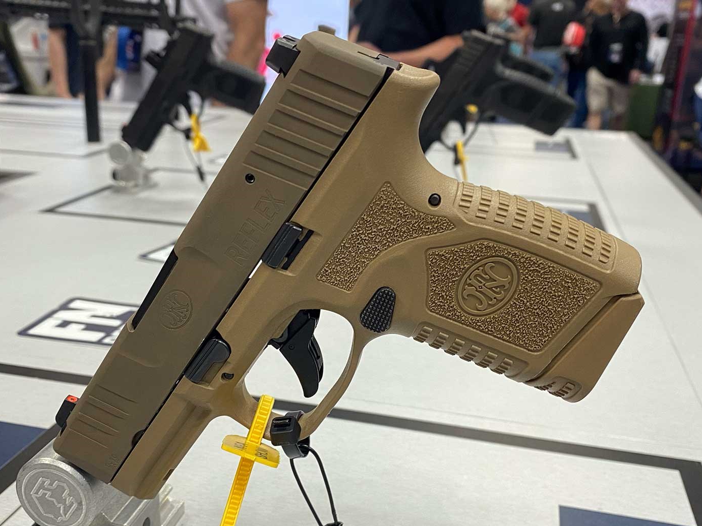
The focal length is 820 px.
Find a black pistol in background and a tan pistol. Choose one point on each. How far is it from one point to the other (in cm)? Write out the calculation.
Black pistol in background: at (175, 96), depth ≈ 63.6 cm
Tan pistol: at (346, 261), depth ≈ 23.3 cm
Offset across the image ≈ 18.7 cm
Depth offset = 63.6 − 23.3 = 40.3 cm
Distance = √(offset across the image² + depth offset²) = √(18.7² + 40.3²) = 44.4 cm
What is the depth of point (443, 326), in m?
0.237
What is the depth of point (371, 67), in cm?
21.4
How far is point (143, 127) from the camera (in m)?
0.651
